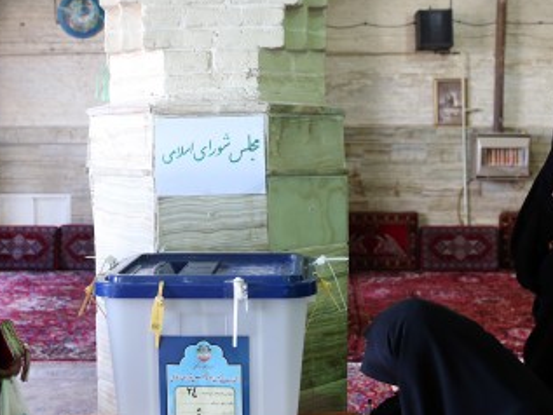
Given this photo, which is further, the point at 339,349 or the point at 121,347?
the point at 339,349

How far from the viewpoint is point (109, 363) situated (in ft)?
7.74

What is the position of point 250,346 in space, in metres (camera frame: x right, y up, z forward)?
(-0.06, -0.31, 1.72)

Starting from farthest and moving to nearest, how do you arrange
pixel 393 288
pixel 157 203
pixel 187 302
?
1. pixel 393 288
2. pixel 157 203
3. pixel 187 302

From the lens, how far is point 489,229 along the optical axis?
31.1 feet

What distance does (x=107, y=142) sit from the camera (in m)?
2.41

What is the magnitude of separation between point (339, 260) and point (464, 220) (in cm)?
776

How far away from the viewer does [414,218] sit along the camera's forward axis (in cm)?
963

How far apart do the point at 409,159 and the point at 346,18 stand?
2002 mm

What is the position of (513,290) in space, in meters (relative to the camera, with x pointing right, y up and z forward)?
(2.59, -0.90, 8.27)

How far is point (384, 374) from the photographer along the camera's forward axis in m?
1.92

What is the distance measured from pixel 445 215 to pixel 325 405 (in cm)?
762

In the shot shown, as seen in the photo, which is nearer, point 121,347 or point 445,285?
point 121,347

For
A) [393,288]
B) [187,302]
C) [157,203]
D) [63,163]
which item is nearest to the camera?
[187,302]

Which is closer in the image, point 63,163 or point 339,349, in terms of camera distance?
point 339,349

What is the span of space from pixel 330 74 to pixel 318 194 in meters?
7.52

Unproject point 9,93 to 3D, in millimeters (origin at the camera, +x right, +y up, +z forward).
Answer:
(-3545, 1522, 10013)

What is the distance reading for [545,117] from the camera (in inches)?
381

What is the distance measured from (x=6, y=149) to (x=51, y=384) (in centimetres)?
555

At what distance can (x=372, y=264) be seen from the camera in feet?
31.4

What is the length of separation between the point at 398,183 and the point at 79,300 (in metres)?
4.24

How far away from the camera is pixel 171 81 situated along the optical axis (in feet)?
7.39

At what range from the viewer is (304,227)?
2.35 m
